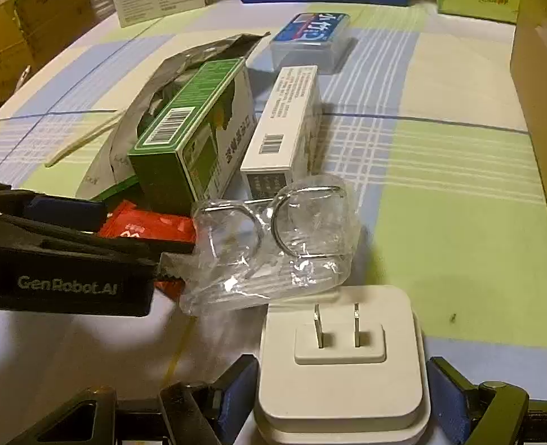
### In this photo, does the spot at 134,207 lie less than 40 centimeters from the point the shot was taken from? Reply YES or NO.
YES.

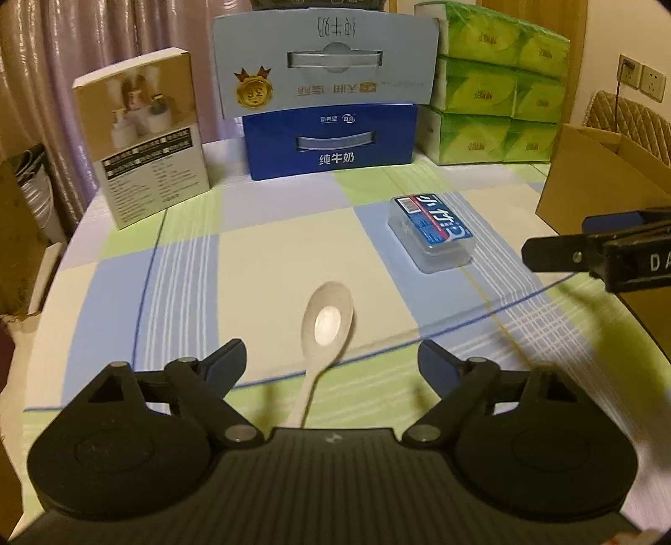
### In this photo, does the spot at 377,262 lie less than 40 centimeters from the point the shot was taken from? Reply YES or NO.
YES.

